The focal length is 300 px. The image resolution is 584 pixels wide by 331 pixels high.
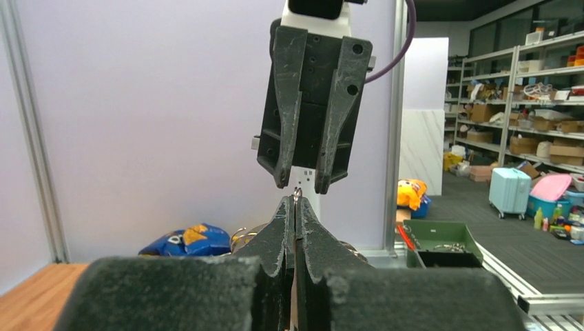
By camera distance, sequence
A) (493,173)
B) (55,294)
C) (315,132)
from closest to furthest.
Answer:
(315,132)
(55,294)
(493,173)

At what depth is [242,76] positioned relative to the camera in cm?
82.0

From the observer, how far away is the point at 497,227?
305.1 cm

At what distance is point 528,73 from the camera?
173.85 inches

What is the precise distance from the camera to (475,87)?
564.3 centimetres

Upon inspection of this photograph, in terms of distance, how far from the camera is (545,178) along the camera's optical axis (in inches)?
132.10

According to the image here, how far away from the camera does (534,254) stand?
2.519 m

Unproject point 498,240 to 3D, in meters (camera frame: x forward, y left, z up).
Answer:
(2.773, -1.895, -0.677)

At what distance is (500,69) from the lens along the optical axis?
16.945 feet

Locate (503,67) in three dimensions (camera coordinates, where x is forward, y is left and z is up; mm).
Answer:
(5083, -3548, 1742)

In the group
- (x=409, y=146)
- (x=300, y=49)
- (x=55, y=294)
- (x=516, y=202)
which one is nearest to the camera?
(x=300, y=49)

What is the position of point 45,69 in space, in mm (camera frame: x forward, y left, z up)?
(809, 691, 272)

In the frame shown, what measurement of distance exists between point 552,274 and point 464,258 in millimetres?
2189

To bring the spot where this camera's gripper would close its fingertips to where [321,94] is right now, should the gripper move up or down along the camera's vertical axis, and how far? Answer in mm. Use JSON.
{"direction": "up", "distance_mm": 74}

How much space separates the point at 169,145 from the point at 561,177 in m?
4.142

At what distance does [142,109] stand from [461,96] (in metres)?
6.670

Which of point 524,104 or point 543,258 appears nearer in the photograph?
point 543,258

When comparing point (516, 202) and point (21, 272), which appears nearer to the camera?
point (21, 272)

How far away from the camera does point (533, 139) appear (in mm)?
4276

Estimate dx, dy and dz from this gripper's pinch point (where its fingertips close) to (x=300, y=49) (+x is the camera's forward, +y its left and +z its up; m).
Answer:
(0.059, -0.004, 0.101)

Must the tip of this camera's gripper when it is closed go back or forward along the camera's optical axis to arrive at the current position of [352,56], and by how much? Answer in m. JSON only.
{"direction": "forward", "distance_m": 0.060}

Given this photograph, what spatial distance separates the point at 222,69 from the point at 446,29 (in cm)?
641.8

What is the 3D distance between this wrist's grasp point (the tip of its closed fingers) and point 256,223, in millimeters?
789

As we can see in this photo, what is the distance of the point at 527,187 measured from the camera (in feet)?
10.497

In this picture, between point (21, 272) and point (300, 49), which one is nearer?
point (300, 49)

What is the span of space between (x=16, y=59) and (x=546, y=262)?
3.359m

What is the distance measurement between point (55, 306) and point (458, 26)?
7075mm
